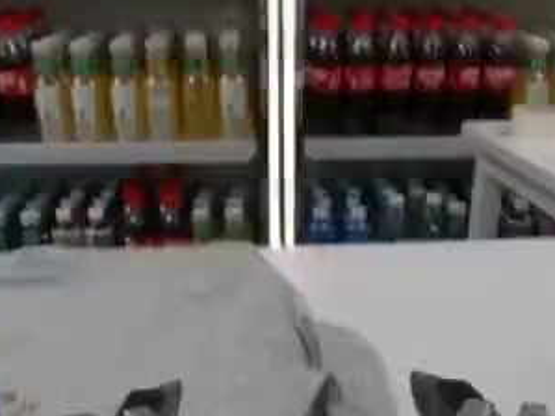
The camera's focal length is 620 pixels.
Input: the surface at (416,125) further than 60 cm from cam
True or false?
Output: true
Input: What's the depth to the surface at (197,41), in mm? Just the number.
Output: 1237
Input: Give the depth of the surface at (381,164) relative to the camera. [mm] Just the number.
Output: 1475
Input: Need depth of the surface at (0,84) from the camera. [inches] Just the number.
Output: 48
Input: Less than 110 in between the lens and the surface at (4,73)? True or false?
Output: true
